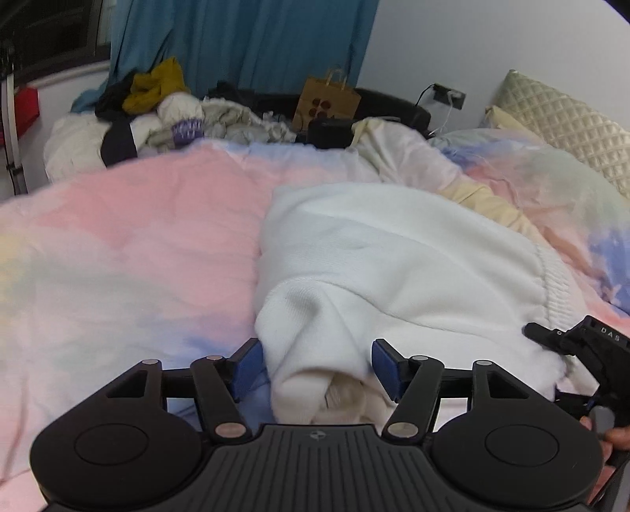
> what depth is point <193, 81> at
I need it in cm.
116.5 centimeters.
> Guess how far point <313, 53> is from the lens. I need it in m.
1.432 meters.
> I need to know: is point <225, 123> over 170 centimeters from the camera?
No.
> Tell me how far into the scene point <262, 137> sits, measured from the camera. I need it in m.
1.020 meters.
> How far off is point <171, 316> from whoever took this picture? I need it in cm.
24.9 centimeters.
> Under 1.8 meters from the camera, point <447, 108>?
Yes.
